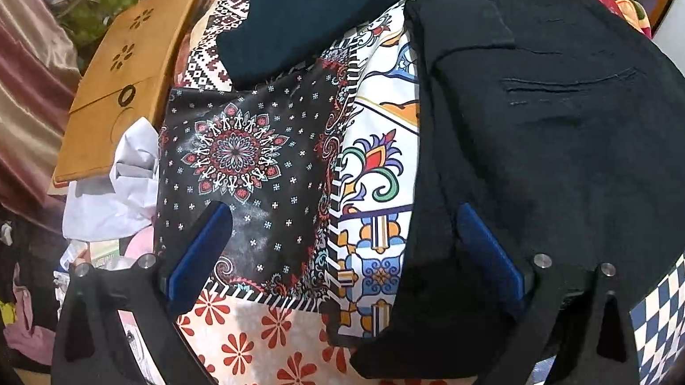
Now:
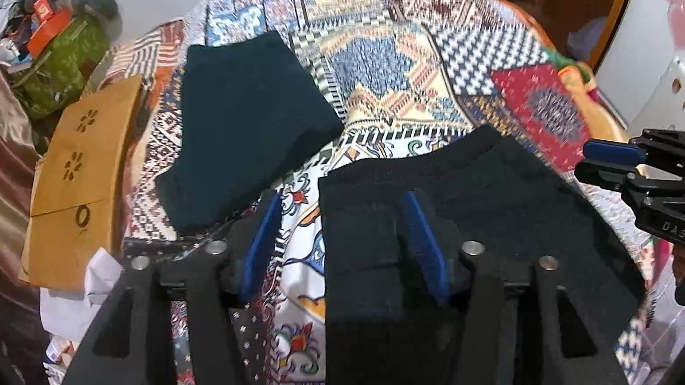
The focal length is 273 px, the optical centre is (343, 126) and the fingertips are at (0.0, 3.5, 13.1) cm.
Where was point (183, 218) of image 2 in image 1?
[243, 67]
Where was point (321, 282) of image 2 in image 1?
[409, 87]
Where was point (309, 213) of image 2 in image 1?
[392, 37]
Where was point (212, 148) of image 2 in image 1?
[283, 8]
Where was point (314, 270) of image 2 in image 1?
[400, 78]
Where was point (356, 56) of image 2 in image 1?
out of view
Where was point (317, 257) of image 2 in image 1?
[403, 66]
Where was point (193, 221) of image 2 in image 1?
[254, 68]
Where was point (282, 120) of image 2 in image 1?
out of view
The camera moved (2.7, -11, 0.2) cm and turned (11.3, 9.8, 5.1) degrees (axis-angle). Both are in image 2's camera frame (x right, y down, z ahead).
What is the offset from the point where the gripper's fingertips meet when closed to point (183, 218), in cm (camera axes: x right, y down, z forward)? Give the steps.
Match in image 1: (243, 67)
Lens distortion: too large to triangulate
Estimated depth: about 27.8 cm
Right of the camera: about -19.7 cm
Down from the camera: about 11.2 cm
From the fingertips = (right, down, depth) - fingertips = (-19.7, 11.2, 27.8) - (0.0, 3.5, 13.1) = (-19.7, 7.7, 14.7) cm
Would closing now pinch that exact spot? no
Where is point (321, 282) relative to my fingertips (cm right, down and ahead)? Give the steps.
Match in image 1: (409, 87)
Lens distortion: too large to triangulate
Estimated depth: about 17.9 cm
Right of the camera: about -1.7 cm
Down from the camera: about 11.6 cm
From the fingertips = (right, down, depth) - fingertips = (-1.7, 11.6, 17.9) - (0.0, 3.5, 13.1) = (-1.7, 8.1, 4.8) cm
Would closing now pinch that exact spot? no
